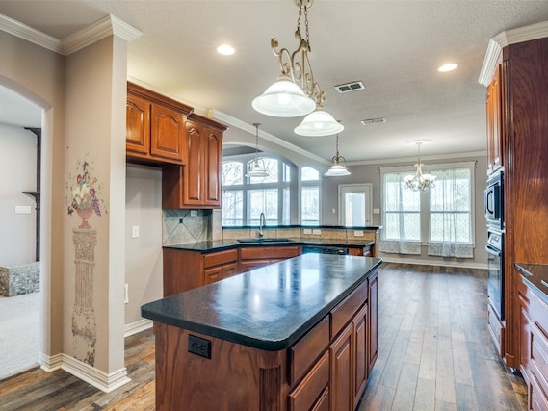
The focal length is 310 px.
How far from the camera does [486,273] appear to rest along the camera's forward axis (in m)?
6.21

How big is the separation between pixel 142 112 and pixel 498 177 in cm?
310

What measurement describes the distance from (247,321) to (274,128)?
4210 millimetres

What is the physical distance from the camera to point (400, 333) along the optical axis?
10.6ft

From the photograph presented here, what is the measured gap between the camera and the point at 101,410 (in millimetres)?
1946

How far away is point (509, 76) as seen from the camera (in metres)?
2.31

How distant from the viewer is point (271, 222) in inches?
358

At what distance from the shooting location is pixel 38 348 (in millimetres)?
2788

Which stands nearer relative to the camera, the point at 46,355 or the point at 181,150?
the point at 46,355

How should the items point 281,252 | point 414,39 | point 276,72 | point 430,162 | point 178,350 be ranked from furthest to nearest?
point 430,162 → point 281,252 → point 276,72 → point 414,39 → point 178,350

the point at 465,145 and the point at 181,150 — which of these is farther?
the point at 465,145

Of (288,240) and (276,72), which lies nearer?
(276,72)

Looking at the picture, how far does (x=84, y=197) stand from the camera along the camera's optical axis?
2.35m

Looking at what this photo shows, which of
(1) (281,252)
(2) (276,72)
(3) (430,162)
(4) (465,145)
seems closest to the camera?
(2) (276,72)

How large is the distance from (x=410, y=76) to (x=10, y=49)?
340cm

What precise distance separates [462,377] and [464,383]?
0.29 ft

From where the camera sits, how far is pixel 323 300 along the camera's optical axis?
1378 millimetres

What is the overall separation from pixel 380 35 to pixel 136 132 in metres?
2.18

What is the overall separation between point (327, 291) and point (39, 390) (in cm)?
221

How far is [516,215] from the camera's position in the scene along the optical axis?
2.28 m

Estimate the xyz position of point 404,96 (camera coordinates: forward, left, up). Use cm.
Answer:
(362, -155, 129)

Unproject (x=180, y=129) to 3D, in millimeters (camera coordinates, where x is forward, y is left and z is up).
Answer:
(3206, 982, 799)

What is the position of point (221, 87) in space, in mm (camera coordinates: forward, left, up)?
(3350, 572, 1300)
